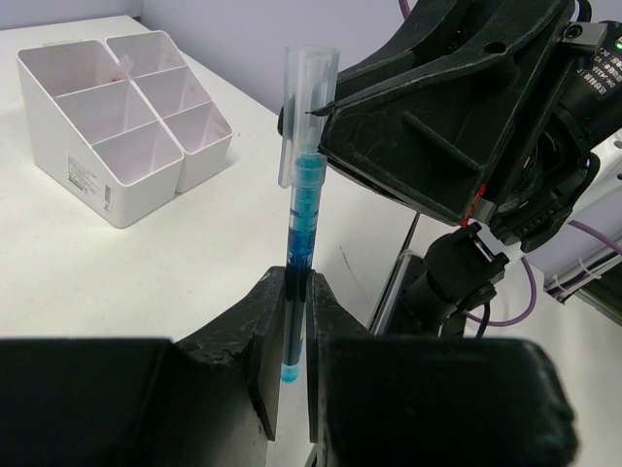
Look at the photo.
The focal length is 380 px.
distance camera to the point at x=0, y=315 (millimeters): 331
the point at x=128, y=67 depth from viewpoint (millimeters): 429
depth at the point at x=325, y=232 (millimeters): 577
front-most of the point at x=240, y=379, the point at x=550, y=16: point at x=240, y=379
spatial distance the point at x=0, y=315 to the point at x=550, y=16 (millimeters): 435
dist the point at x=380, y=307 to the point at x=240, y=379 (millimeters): 492
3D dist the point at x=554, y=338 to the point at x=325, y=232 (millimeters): 434
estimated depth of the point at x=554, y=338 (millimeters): 640
